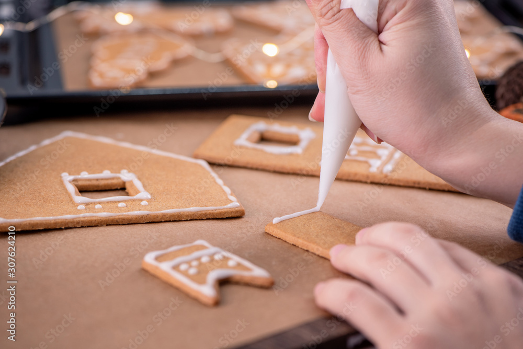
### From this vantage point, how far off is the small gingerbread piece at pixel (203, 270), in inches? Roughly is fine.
13 inches

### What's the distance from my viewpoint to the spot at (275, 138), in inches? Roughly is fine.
20 inches

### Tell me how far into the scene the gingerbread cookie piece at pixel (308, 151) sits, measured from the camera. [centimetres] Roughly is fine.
47 centimetres

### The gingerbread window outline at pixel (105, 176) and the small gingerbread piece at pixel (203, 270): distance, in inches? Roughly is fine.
5 inches

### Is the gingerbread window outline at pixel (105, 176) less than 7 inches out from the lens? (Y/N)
N

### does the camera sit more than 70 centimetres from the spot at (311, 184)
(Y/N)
N

